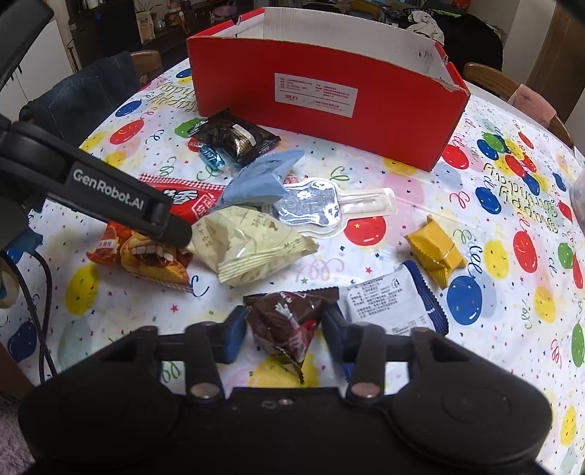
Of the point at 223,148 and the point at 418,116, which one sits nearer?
the point at 418,116

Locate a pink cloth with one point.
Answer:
(532,104)

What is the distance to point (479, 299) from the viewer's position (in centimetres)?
19.1

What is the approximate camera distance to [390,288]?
181 mm

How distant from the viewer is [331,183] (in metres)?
0.219

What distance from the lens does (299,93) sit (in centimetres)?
23.6

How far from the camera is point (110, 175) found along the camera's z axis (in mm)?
96

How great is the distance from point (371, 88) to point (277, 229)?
160mm

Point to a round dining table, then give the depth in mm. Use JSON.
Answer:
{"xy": [420, 190], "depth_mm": 247}

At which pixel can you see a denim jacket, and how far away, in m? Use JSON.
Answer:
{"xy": [84, 98], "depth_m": 0.382}

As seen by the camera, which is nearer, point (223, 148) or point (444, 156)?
point (223, 148)

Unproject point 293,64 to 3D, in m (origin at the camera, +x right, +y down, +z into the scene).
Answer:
(0.006, -0.169, 0.209)

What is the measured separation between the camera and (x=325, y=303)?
5.60 inches

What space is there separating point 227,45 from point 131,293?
241mm

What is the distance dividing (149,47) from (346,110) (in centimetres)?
256.3

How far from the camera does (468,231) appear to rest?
0.738 ft

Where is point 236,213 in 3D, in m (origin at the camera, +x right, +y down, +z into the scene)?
(-0.032, -0.023, 0.172)

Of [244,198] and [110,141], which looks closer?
[244,198]

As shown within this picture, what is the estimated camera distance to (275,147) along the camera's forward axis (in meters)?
0.269

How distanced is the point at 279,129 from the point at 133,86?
452 mm
